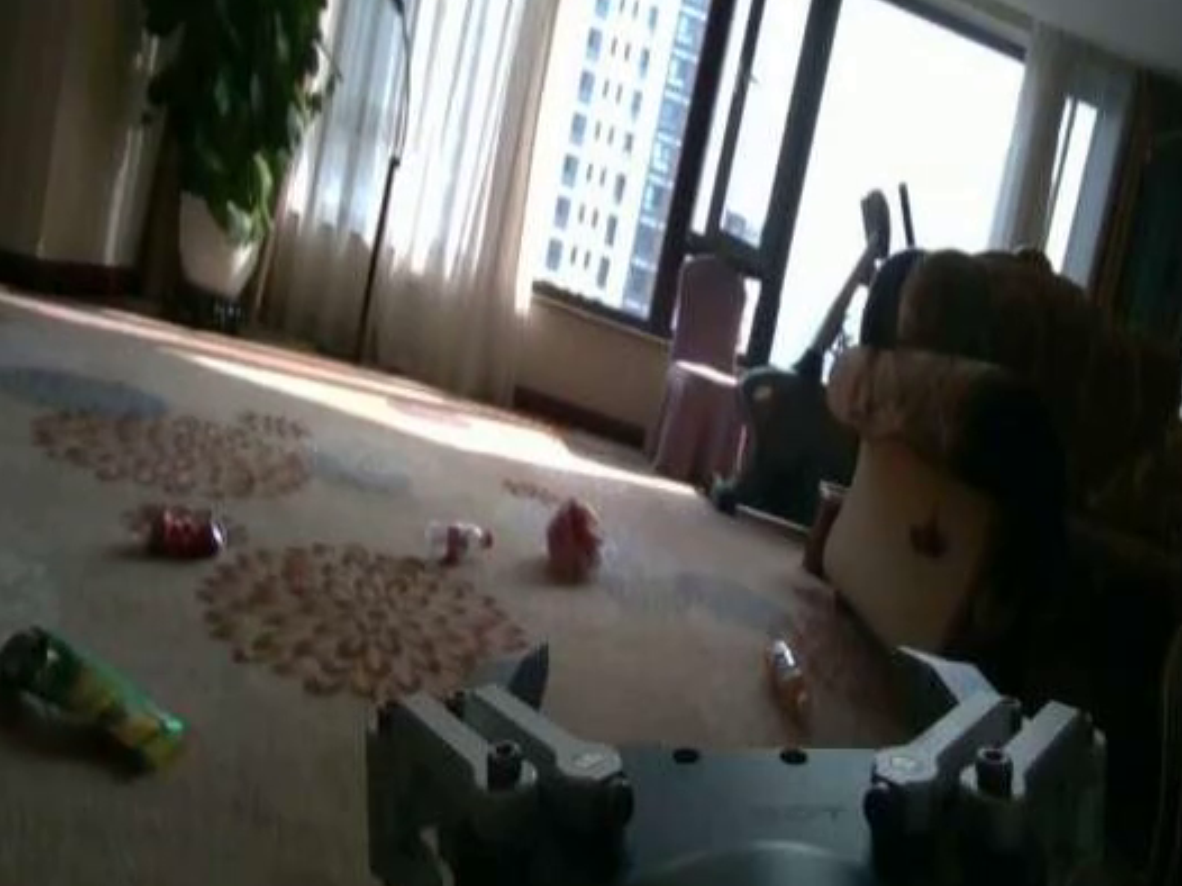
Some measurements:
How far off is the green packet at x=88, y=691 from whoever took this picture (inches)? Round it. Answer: About 34 in
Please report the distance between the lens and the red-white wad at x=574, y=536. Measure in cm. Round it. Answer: About 186 cm
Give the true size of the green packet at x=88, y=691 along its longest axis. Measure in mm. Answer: About 253 mm
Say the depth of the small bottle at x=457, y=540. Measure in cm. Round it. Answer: About 169 cm
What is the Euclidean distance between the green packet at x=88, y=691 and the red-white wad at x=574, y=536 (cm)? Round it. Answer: About 108 cm
